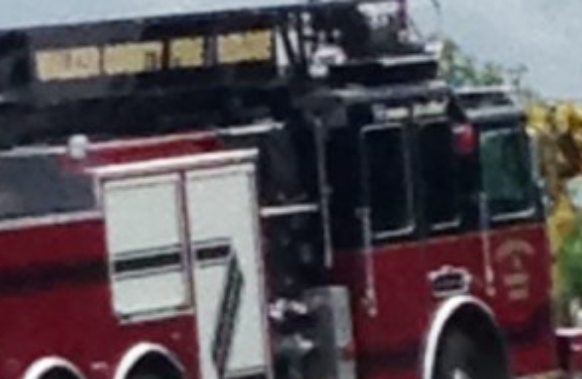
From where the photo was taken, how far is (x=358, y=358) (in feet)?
88.9

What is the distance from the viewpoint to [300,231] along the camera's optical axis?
26958mm

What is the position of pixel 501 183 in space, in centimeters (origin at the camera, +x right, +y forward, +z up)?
(152, 2843, 4)

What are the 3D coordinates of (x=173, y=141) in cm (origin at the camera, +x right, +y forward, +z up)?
(-77, 2578, 31)

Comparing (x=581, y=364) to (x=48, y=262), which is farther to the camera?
(x=581, y=364)

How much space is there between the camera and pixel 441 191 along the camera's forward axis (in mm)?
27857

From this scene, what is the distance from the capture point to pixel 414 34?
28045 mm

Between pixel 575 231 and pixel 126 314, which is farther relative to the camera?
pixel 575 231

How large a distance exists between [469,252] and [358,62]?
1646mm

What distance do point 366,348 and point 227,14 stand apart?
250 cm

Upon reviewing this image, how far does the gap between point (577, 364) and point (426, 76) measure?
2588 mm

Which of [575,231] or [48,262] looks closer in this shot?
[48,262]

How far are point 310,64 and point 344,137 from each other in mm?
612

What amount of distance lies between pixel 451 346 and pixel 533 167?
159 cm

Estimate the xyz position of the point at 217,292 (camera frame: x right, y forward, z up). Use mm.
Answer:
(-482, 25769, -678)

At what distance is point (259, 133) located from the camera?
26.7 meters

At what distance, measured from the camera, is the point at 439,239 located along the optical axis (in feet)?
91.1

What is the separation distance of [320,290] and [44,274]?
322 cm

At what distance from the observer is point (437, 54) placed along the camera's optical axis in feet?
92.9

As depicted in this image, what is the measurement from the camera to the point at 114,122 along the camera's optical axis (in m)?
27.1

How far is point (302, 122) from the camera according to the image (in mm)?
27034
